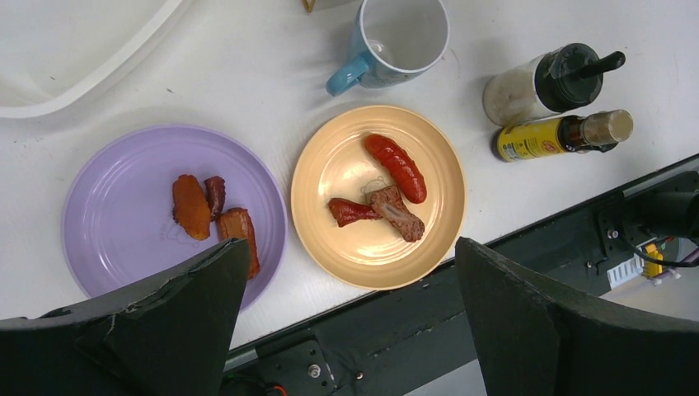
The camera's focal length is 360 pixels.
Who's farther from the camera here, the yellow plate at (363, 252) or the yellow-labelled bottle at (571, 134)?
yellow plate
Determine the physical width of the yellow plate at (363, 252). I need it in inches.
7.8
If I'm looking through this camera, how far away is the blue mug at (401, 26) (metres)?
0.355
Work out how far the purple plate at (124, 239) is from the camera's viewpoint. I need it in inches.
13.5
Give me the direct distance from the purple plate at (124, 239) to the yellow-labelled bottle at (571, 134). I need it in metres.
0.441
